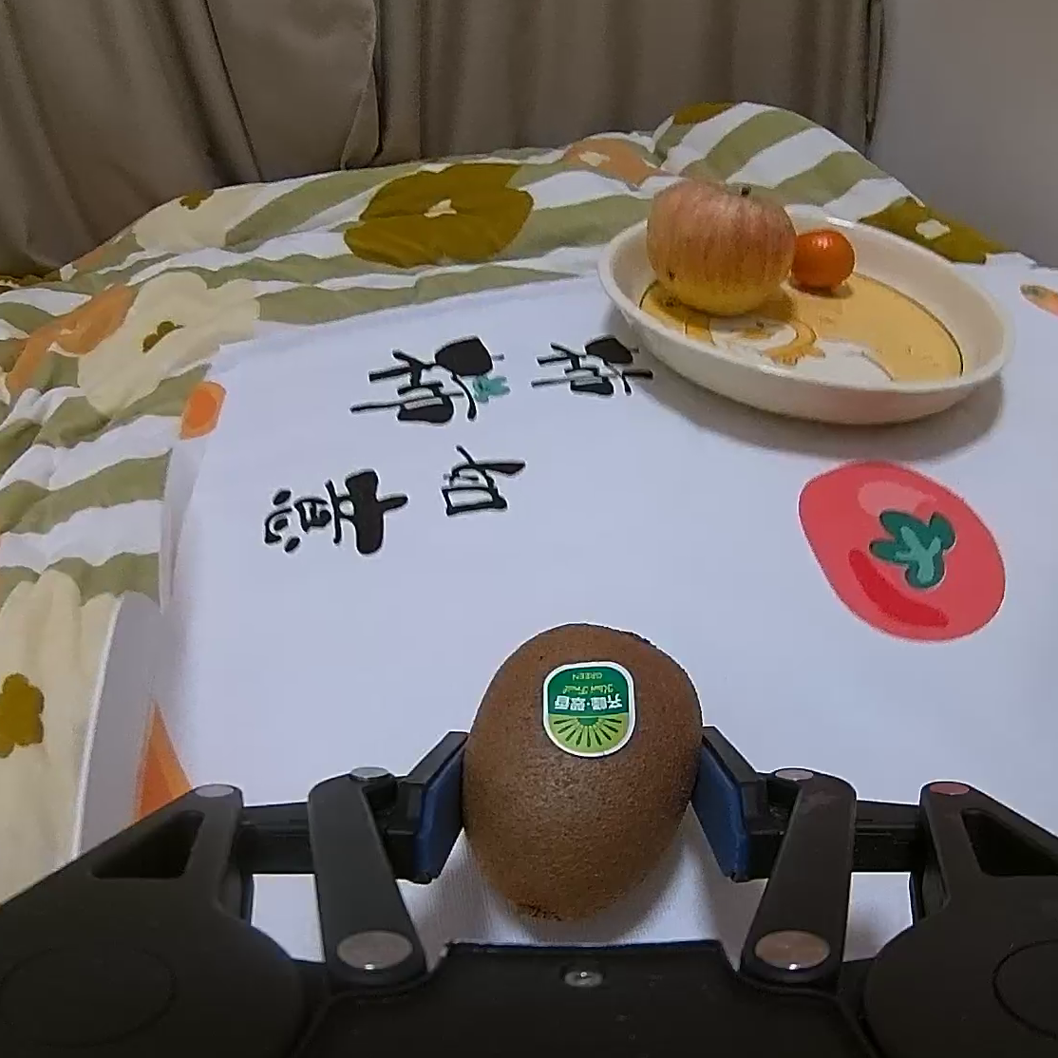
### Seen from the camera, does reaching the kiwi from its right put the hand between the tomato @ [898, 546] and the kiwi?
yes

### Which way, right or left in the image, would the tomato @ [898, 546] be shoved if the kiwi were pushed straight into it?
right

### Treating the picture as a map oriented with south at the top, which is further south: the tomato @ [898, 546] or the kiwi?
the tomato

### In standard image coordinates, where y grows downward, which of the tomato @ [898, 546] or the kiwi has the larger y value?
the kiwi

